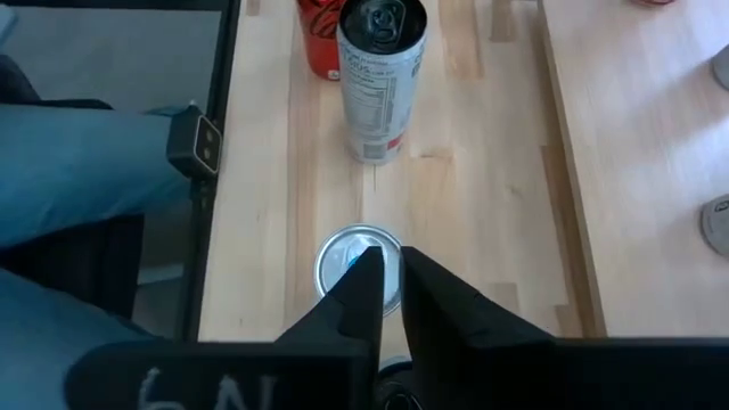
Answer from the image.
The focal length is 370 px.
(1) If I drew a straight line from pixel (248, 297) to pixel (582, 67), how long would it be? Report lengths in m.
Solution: Straight line: 0.372 m.
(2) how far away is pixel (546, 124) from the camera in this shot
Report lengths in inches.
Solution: 14.9 in, roughly.
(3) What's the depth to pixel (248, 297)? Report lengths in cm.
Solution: About 32.1 cm.
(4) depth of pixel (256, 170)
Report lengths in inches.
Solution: About 14.2 in.
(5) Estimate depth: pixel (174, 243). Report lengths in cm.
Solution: Around 115.0 cm.
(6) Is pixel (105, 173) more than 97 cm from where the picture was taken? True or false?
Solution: False
